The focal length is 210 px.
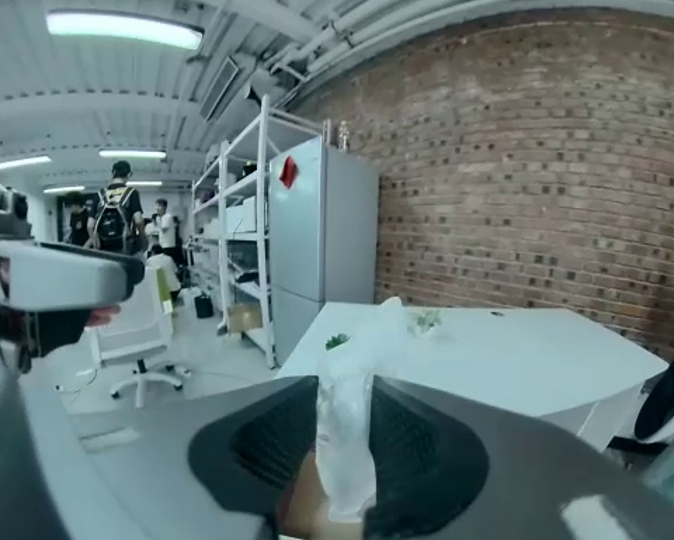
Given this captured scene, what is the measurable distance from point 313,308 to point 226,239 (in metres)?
1.462

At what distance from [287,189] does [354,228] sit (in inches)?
17.75

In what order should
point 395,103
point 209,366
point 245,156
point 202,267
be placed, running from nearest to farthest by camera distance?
point 395,103 < point 209,366 < point 245,156 < point 202,267

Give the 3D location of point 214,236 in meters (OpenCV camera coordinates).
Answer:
(-1.481, -0.400, 2.356)

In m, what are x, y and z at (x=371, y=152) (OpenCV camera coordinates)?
(0.244, -0.845, 1.408)

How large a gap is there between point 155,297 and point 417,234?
1.603 metres

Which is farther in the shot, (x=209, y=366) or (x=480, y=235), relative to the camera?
(x=209, y=366)

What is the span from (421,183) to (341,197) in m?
0.513

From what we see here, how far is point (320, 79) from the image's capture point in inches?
63.56

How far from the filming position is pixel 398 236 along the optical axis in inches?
53.23

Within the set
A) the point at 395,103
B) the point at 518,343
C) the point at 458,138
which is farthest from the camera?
the point at 395,103

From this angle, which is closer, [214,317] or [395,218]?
[395,218]

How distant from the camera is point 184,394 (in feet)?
3.808

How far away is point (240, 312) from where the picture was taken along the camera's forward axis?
68.54 inches

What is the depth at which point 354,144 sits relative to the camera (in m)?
1.502

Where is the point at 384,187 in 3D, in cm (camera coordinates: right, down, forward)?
(31.9, -56.3, 138.0)

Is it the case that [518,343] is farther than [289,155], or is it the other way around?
[289,155]

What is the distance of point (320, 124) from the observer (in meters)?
1.737

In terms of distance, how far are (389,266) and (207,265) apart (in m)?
2.366

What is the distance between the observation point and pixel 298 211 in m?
1.111

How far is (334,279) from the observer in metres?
1.163

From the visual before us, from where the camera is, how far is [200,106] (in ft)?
7.479

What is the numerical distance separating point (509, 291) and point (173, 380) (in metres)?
2.163
